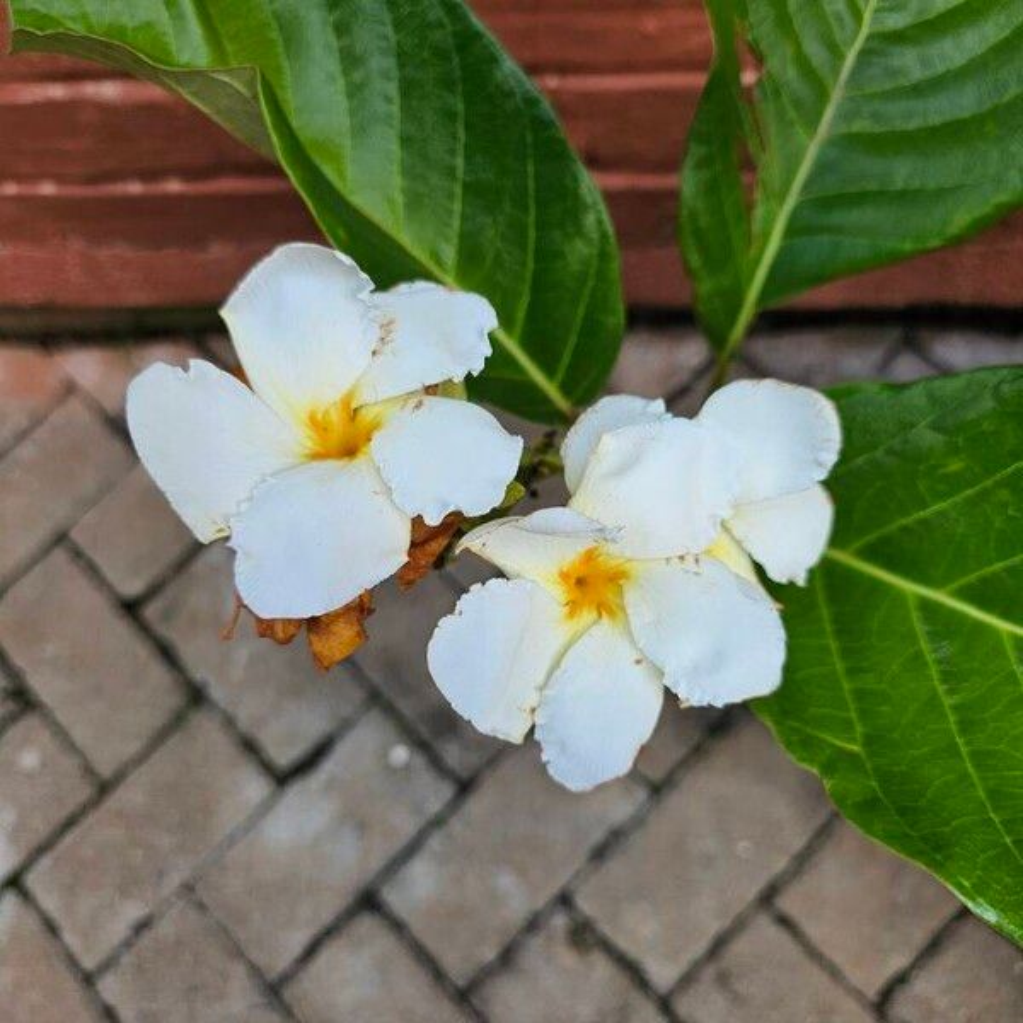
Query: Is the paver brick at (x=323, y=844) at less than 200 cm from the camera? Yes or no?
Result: Yes.
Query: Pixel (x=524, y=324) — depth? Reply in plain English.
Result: It's 69.0 cm away.
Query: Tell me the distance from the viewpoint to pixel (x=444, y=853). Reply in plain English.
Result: Estimated at 111.2 cm.
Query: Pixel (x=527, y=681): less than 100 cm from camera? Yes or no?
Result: Yes.
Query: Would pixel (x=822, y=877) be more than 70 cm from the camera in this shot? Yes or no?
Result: Yes.
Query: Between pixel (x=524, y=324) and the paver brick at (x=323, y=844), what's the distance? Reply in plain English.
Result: My estimate is 52.5 cm.
